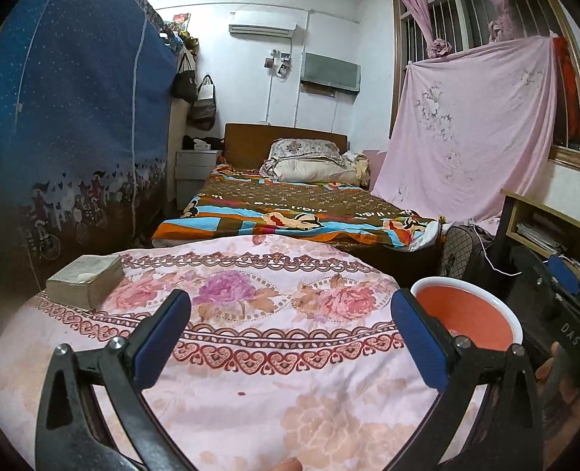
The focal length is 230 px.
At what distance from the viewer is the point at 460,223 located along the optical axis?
0.860m

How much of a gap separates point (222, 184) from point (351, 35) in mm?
2628

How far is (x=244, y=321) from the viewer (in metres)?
0.244

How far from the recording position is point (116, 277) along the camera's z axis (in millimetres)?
289

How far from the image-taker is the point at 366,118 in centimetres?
224.1

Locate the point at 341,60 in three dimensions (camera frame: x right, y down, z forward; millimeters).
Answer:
(631, -2103, 2205)

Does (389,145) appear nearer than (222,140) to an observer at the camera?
Yes

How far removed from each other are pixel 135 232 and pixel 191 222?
77.7 cm

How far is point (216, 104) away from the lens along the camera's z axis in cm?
227.7

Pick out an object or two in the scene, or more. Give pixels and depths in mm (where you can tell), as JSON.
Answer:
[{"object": "thick worn book", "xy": [87, 279]}, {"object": "cloth-covered table", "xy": [254, 383], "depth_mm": 172}]

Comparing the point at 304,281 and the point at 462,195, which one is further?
the point at 462,195

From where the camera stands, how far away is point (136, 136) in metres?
1.036

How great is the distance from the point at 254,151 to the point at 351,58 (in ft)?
5.825

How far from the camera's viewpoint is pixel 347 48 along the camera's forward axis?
87.14 inches

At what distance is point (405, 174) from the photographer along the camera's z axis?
63.30 inches

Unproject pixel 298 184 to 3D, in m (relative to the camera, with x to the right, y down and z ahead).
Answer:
(0.072, -0.443, 1.987)

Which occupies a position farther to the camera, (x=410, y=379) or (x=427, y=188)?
(x=427, y=188)

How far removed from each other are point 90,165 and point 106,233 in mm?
329
